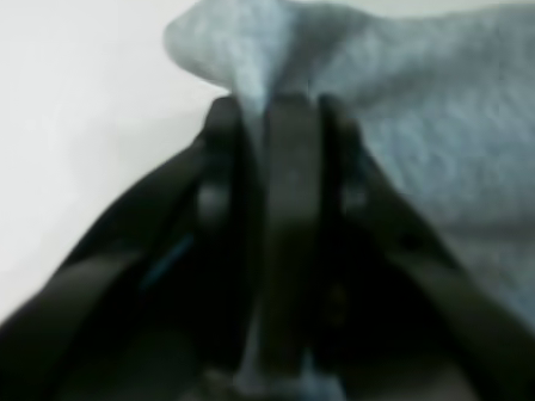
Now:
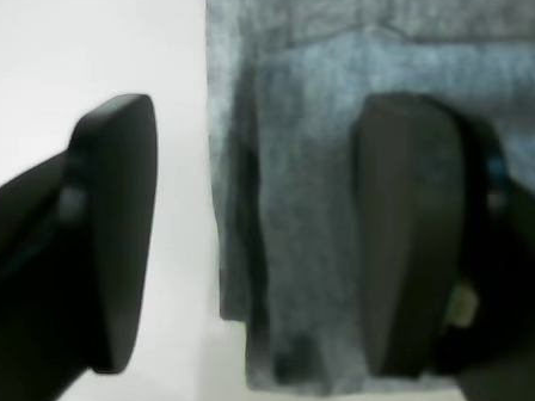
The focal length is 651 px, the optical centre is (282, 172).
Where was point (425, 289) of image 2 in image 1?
on the gripper
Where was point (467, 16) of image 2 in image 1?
out of view
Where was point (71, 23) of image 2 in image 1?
out of view
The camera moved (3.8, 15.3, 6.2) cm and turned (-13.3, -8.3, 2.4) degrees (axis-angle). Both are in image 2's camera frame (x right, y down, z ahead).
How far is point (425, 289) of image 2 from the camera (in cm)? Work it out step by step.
Same point in image 1: it moves with the camera, so can't triangulate
Estimated depth ~ 8.6 cm
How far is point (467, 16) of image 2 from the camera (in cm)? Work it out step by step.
Same point in image 1: out of view, so can't triangulate
Estimated depth ~ 13.6 cm
